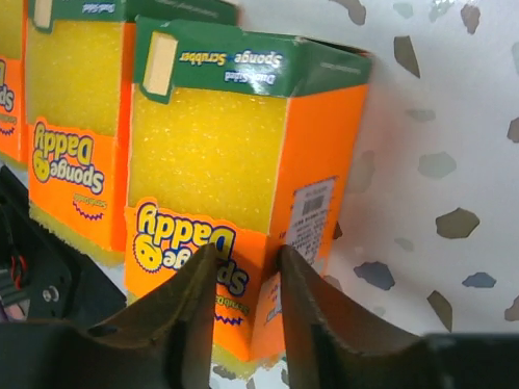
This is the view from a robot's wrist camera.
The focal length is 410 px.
If tape were laid horizontally from the left edge of the picture, which would it reach only using more tape, the orange pack near (245, 117) or the sponge pack near (83, 9)? Return JSON. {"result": "the orange pack"}
If you rotated this photo by 180 degrees, would the sponge pack near (83, 9) be the lower of the two, compared with the orange pack near (245, 117)? Return JSON. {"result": "yes"}
An arm moving in from the image's left side grabs the first object it reaches horizontally. Which is it, the orange pack near (245, 117) or the sponge pack near (83, 9)? Return JSON. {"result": "the sponge pack"}
